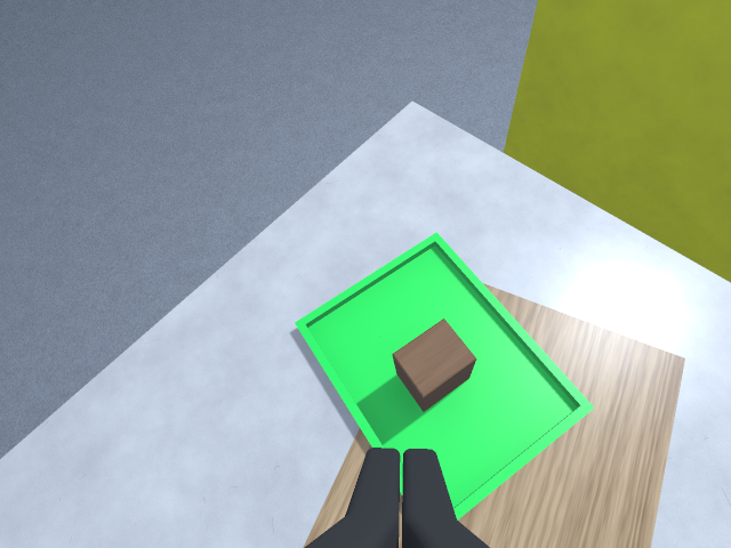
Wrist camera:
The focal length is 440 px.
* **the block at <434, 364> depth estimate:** 0.30 m
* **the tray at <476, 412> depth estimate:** 0.34 m
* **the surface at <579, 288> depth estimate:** 0.37 m
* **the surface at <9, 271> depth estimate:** 1.61 m
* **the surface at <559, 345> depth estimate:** 0.35 m
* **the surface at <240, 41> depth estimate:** 2.07 m
